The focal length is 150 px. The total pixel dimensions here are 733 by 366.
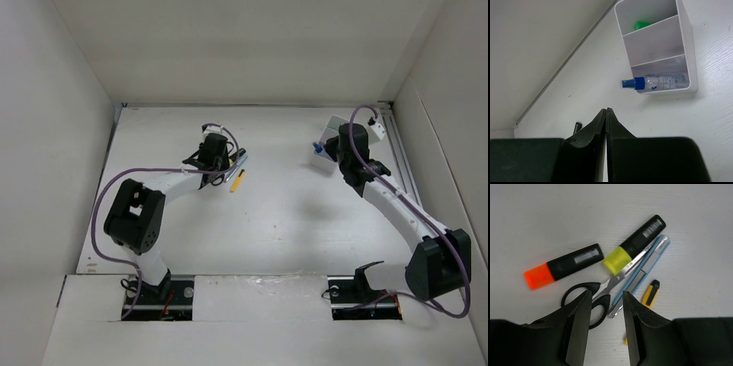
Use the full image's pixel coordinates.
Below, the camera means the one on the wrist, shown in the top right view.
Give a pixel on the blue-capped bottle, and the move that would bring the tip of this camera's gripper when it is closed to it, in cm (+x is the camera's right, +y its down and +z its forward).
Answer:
[663, 81], offset (9.3, -3.7, 10.8)

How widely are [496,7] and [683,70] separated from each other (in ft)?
1.403

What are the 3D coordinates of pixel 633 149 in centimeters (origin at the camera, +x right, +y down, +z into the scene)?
(0.5, 1.2, 3.2)

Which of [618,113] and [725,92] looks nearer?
[725,92]

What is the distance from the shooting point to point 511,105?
0.673m

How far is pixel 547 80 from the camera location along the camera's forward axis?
0.634 meters

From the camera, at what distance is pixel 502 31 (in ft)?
1.286

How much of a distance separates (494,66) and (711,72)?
59.1cm

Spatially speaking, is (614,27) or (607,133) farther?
(614,27)

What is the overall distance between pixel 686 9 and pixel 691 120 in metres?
0.227

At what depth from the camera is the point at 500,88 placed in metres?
0.555

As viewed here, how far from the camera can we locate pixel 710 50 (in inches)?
10.77

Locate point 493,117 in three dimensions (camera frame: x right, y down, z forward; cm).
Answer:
(-55.4, 11.9, 68.8)

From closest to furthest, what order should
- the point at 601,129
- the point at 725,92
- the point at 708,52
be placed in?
the point at 601,129, the point at 725,92, the point at 708,52

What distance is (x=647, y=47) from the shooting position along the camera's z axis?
29.1 cm

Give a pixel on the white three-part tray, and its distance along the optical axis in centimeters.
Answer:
(688,50), 22.9 centimeters

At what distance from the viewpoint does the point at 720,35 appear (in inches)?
10.49

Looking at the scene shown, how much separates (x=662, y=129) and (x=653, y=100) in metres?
0.064

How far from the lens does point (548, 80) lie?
635mm
